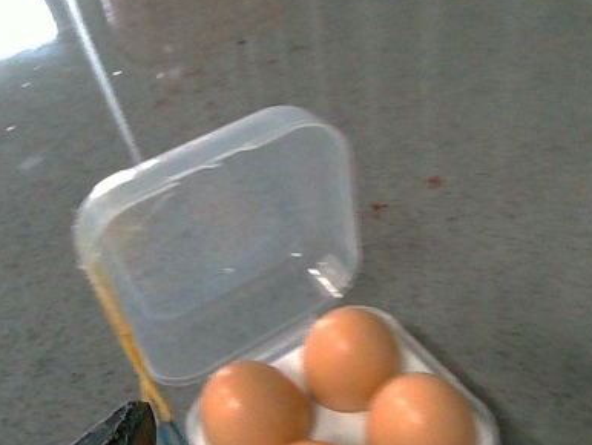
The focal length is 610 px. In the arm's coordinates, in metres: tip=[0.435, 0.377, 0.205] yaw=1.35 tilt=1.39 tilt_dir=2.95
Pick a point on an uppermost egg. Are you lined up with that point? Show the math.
Uppermost egg: pixel (351, 355)
Spot straight below the gripper: below the image
Gap right in the image: about -0.017 m
Gap up in the image: about 0.105 m
Image right, in the arm's axes = (cos(yaw), sin(yaw)) = (cos(1.35), sin(1.35)) = (0.219, 0.976)
Image up, in the arm's axes = (-sin(yaw), cos(yaw)) = (-0.976, 0.219)
Move = gap right * image right + gap up * image up = -0.017 * (0.219, 0.976) + 0.105 * (-0.976, 0.219) = (-0.106, 0.006) m
New position = tip + move = (0.435, 0.377) + (-0.106, 0.006) = (0.329, 0.383) m
Length of the move = sqrt((-0.106)^2 + 0.006^2) = 0.106 m
Lined up (within 0.02 m)? 0.106 >= 0.02, so no
